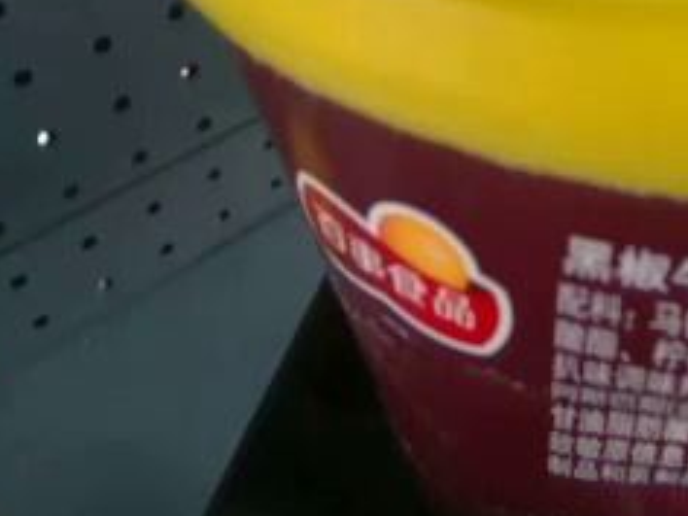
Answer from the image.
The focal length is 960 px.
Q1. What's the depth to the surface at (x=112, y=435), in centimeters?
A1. 35.8

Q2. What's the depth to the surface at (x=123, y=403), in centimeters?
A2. 36.4

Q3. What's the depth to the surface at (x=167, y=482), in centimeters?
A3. 34.6

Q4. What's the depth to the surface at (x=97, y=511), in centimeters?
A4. 34.3

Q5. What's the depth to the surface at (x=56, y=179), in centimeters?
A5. 33.2

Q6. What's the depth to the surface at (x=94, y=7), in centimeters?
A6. 29.7

